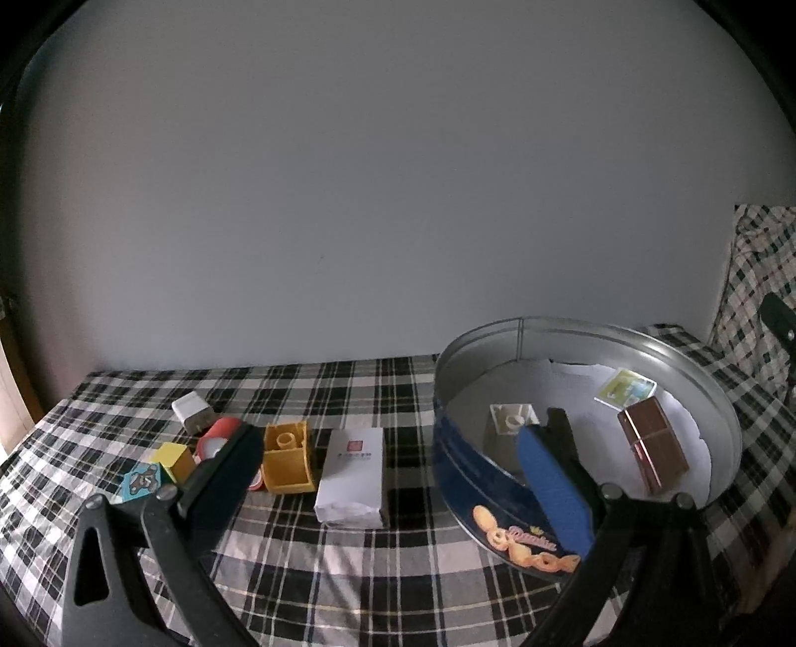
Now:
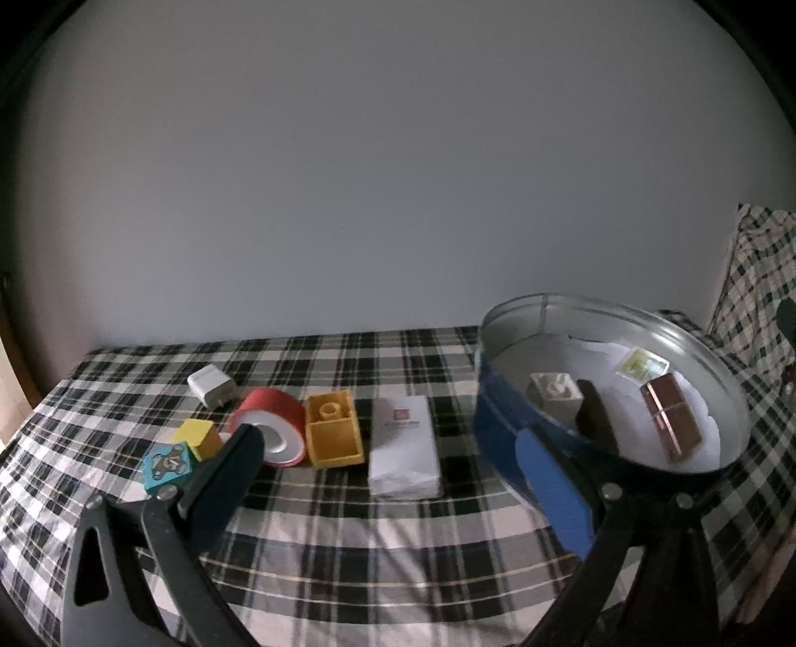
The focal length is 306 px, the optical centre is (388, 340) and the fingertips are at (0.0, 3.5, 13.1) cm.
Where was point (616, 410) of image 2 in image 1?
[592, 439]
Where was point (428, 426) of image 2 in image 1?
[379, 458]
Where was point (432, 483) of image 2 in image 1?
[374, 515]
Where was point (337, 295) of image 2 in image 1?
[315, 325]
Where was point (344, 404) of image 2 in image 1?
[299, 435]
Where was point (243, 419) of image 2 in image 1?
[206, 445]
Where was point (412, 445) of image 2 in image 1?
[360, 476]
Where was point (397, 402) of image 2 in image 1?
[353, 433]
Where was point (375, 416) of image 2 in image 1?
[330, 447]
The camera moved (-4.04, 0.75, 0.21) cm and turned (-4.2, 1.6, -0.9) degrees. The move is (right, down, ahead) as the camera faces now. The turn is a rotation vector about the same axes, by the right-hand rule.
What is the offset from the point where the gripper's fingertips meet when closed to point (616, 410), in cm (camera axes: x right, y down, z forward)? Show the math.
Same point in image 1: (592, 439)
Lens distortion: too large to triangulate
Depth: about 21.4 cm
Right of the camera: about 20.4 cm
Down from the camera: about 6.2 cm
From the fingertips = (right, down, depth) - fingertips = (20.4, 6.2, 21.4) - (0.0, 3.5, 13.1) = (20.4, 2.7, 8.3) cm
Between the fingers? no
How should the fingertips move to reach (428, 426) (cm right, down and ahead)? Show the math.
Same point in image 1: (379, 458)
Lens distortion: small
With the camera's turn undone = (379, 458) rotated by (4.2, -1.6, 0.9) degrees = (369, 433)
Disparity in x = 369 - 428 = -59 px
Pixels from centre = 369 - 388 = -19 px
Depth = (focal length * move right - pixels from centre * move ahead) / disparity = (306 * (-4.04) - (-19) * 0.21) / (-59) = (-1236.24 - (-3.99)) / (-59) = -1232.25 / (-59) = 20.9 cm
Right of the camera: about 2.8 cm
Down from the camera: about 6.1 cm
From the fingertips = (right, down, depth) - fingertips = (2.8, 6.1, 20.9) - (0.0, 3.5, 13.1) = (2.8, 2.6, 7.8) cm
Between the fingers? no
